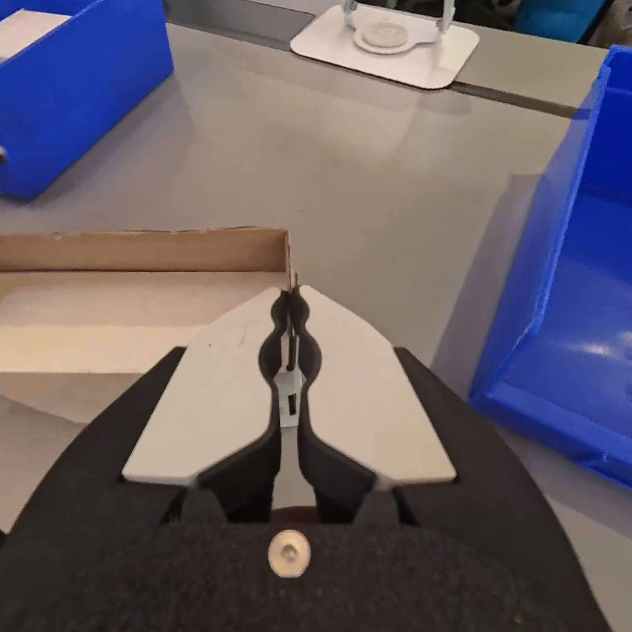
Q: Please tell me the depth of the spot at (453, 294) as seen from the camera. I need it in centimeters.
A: 28.8 cm.
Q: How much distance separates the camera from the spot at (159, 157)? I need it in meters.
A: 0.360 m.
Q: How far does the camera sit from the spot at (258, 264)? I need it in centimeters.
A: 15.2 cm.
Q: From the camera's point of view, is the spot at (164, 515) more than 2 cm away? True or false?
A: True.
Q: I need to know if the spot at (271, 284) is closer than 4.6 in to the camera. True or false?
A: False.
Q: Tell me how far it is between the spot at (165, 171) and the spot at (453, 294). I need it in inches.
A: 12.2 in.
